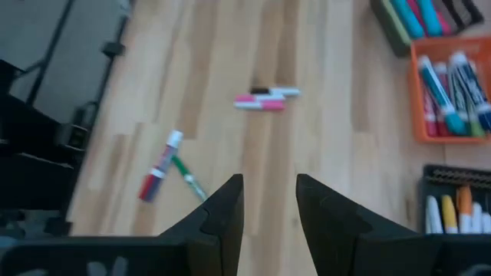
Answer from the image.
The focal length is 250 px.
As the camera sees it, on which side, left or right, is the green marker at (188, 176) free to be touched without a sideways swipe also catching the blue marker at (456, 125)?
left
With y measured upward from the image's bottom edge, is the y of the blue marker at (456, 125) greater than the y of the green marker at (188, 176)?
yes
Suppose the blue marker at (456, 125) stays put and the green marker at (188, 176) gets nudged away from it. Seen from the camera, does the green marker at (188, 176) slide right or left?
left
